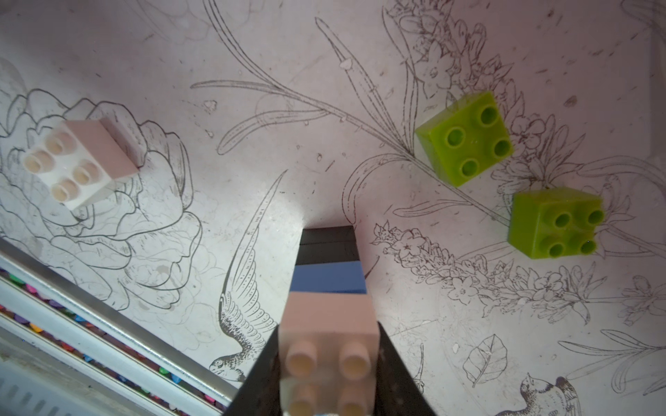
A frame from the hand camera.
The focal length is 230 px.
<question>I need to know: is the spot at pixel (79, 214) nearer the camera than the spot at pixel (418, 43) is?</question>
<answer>nope</answer>
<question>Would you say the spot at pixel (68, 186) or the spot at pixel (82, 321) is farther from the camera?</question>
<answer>spot at pixel (82, 321)</answer>
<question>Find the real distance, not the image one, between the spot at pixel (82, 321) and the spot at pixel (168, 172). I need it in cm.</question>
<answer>13.5</answer>
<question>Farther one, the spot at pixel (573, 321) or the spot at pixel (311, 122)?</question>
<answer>spot at pixel (573, 321)</answer>
